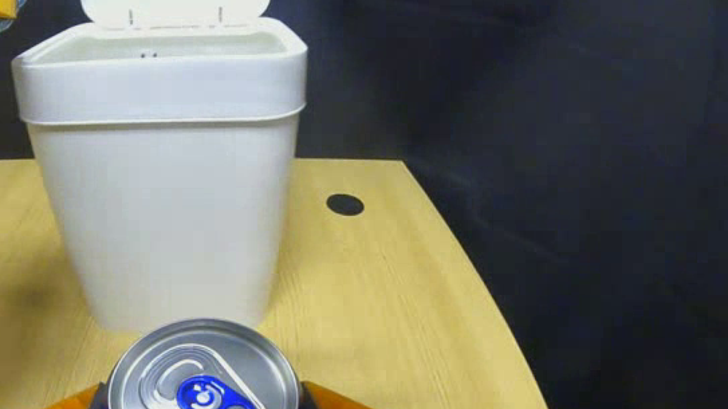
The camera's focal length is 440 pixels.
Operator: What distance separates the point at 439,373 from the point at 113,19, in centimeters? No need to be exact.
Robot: I get 47 cm.
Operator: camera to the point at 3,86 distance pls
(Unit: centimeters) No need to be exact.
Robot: Close to 42 cm.
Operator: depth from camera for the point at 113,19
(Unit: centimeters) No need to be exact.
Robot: Close to 31 cm.
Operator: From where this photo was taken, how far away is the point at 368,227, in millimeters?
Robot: It's about 543 mm away.
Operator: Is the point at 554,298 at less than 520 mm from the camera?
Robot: No.
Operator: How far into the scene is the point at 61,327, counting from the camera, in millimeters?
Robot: Somewhere near 286 mm.
